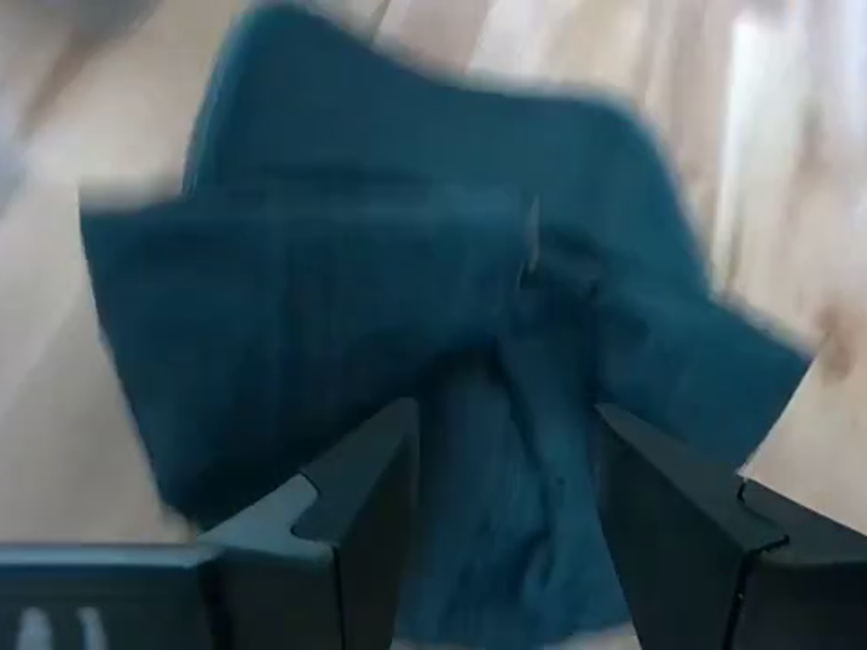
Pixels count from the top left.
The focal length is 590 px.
How much distance separates the camera from the fabric at pixel 584,327 (centimetres)? Round it. roughly 19 cm
Sideways adjustment for the fabric at pixel 584,327 (centimetres)? Round it. 3 cm to the right
